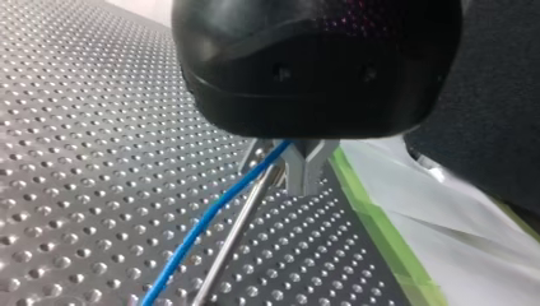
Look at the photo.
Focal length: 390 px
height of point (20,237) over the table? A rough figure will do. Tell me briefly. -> Its height is 0 cm.
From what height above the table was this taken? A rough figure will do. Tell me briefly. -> It's 19 cm up.
